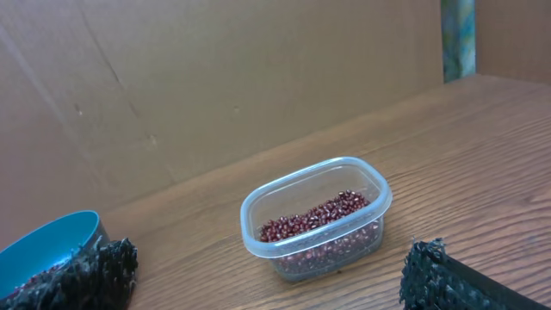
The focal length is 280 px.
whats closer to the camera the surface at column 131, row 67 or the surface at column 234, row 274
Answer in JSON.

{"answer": "surface at column 234, row 274"}

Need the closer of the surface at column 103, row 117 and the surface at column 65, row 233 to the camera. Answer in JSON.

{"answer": "surface at column 65, row 233"}

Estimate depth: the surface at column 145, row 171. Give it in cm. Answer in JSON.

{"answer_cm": 62.4}

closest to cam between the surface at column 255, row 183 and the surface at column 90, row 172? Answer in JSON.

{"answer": "surface at column 255, row 183"}

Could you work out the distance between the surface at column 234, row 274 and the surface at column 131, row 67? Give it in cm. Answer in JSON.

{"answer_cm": 43.7}

